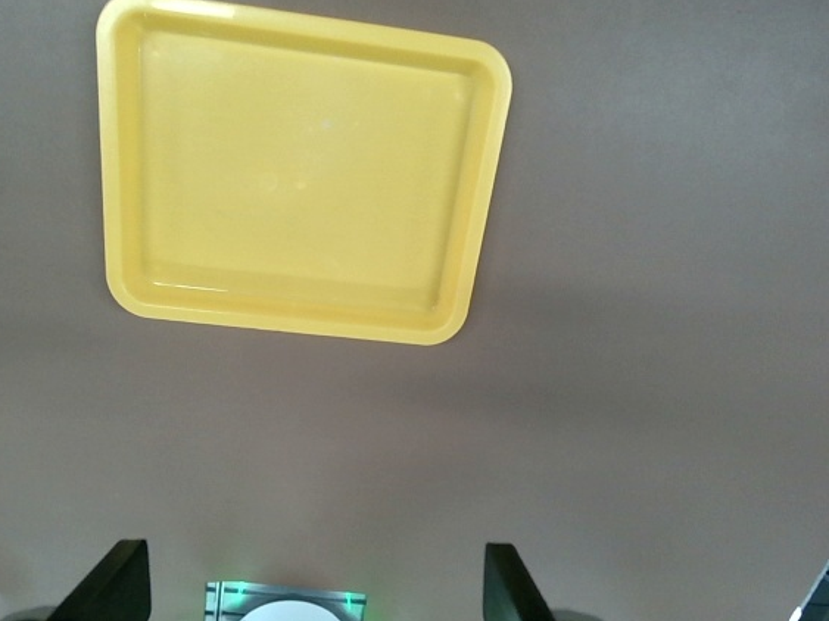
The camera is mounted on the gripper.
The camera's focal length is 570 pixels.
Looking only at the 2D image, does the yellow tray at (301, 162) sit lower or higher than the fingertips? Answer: higher
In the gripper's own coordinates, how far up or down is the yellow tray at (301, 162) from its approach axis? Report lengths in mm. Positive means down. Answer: -185
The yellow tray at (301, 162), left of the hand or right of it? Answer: left
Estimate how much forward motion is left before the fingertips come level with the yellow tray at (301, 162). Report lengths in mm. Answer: 368
